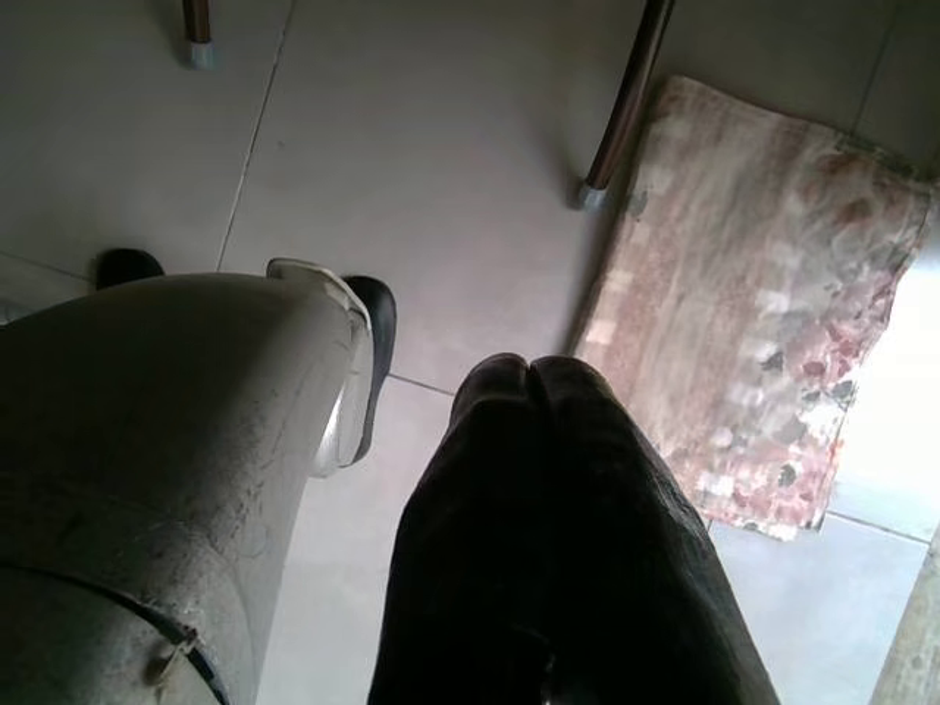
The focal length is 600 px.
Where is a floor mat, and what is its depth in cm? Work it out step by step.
Pixel: (764, 309)
Opposite edges: (603, 267), (867, 358)
Span in pixels = √((867 - 603)² + (358 - 267)²) = 279 px
True span ≈ 31.1 cm
Depth = focal length × true span / span in pixels = 600 × 31.1 / 279 = 66.9 cm
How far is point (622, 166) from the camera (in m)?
0.610
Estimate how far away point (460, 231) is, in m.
0.622
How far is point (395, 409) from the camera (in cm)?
63.7
